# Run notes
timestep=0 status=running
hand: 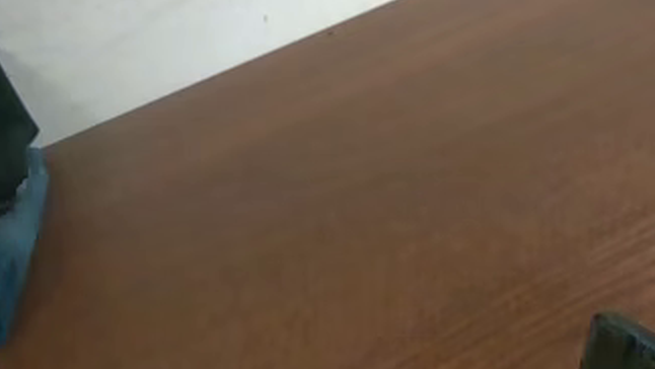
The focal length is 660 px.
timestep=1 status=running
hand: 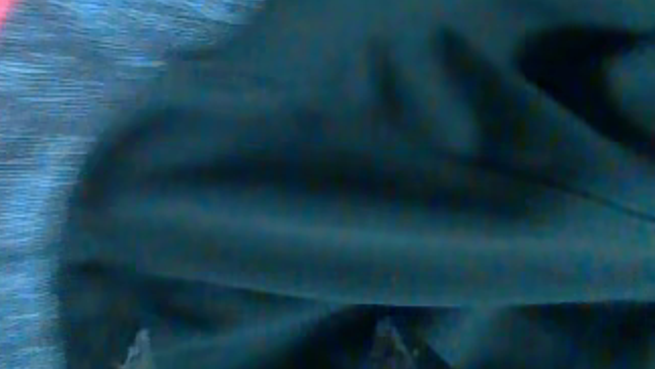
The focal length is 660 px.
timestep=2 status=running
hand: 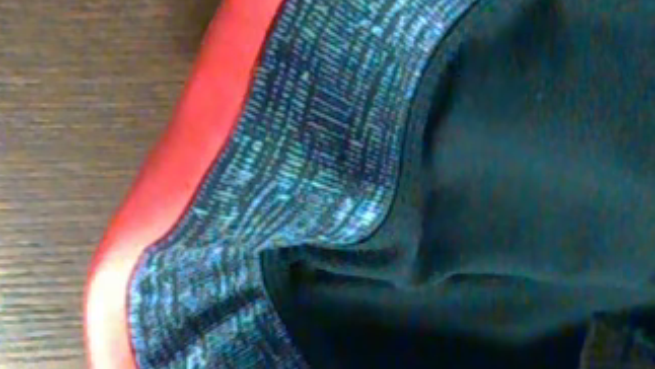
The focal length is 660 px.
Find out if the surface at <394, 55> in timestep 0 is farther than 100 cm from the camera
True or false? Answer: False
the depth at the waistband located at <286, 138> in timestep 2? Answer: 10.4 cm
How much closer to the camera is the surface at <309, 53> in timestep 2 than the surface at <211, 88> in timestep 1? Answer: 7.3 cm
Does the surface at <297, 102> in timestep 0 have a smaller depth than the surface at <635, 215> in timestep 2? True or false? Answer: False
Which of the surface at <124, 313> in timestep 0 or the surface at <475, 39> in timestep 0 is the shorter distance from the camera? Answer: The surface at <124, 313> in timestep 0
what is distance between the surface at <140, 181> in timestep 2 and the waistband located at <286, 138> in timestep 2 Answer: 2.5 cm
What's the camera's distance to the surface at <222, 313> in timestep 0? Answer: 36.7 cm
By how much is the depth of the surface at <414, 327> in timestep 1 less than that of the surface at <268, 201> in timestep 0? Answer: 24.6 cm
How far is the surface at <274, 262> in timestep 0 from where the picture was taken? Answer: 38.9 cm
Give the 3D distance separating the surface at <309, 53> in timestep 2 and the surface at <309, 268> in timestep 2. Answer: 6.3 cm
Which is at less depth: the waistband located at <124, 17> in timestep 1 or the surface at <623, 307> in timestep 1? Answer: The waistband located at <124, 17> in timestep 1
